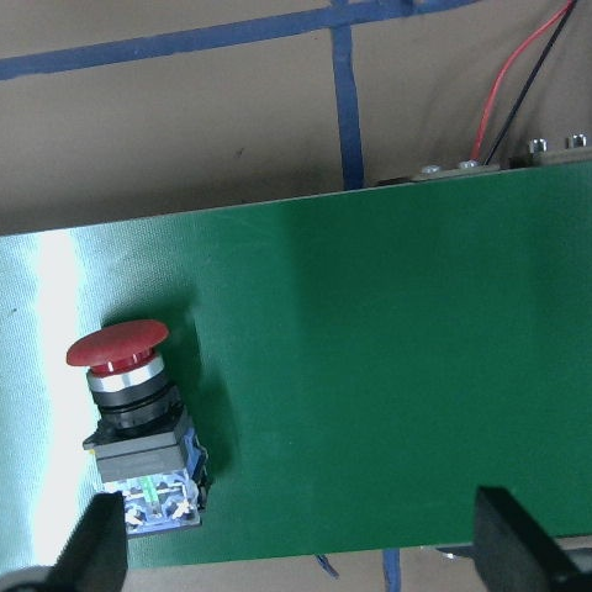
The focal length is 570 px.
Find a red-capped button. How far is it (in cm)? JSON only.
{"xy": [119, 348], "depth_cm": 21.3}
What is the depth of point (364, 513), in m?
0.24
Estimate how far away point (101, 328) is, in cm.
23.6
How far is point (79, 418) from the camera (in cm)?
24.4
